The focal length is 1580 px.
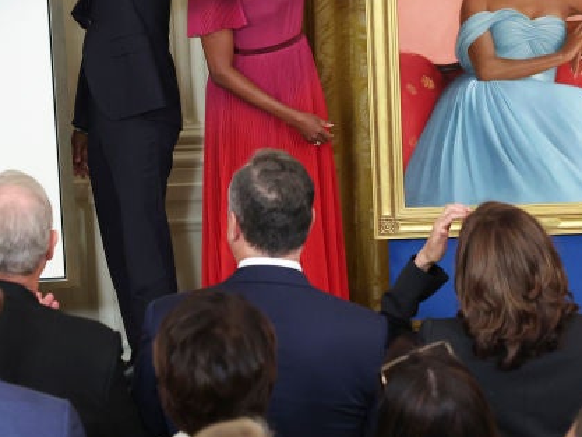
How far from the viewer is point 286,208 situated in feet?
10.3

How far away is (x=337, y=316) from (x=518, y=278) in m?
0.35

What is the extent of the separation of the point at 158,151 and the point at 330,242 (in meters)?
0.66

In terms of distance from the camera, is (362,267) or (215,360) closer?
(215,360)

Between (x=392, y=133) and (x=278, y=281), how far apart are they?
196 cm

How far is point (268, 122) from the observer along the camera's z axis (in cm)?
536

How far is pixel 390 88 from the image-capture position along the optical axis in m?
4.97

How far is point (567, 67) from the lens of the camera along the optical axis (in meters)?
4.89

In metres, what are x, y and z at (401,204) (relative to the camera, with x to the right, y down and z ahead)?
(0.35, -0.04, 5.01)

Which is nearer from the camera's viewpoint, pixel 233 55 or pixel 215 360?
pixel 215 360

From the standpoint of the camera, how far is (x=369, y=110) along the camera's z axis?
548cm

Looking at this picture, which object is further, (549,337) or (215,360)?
(549,337)

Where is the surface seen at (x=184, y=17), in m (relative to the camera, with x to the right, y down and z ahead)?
(-0.40, -0.75, 5.90)

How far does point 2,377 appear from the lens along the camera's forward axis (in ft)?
10.1

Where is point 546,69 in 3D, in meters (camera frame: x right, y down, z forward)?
(0.78, -0.46, 4.89)

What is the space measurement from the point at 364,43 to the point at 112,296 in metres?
1.34

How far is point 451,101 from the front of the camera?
194 inches

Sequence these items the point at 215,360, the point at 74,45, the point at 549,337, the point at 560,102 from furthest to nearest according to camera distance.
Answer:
the point at 74,45 → the point at 560,102 → the point at 549,337 → the point at 215,360

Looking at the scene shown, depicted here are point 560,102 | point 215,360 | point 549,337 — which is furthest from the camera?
point 560,102

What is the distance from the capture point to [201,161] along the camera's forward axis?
5940 mm

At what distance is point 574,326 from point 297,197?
23.1 inches

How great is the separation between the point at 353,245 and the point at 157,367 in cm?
346

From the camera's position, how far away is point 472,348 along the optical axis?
3.02 m
